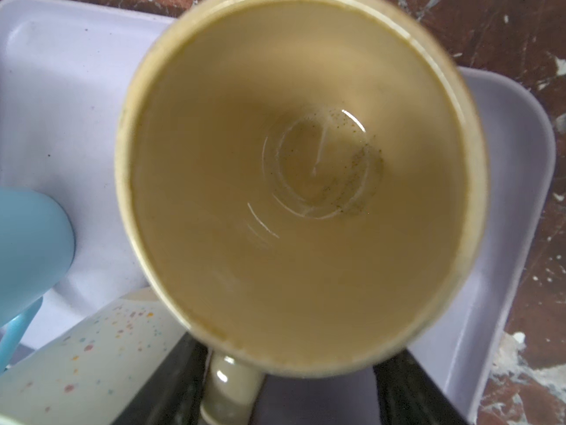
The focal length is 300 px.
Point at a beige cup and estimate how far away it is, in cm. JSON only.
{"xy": [303, 164], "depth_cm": 14.4}
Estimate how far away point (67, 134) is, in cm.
18.4
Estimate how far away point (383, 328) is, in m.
0.07
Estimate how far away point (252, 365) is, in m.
0.07
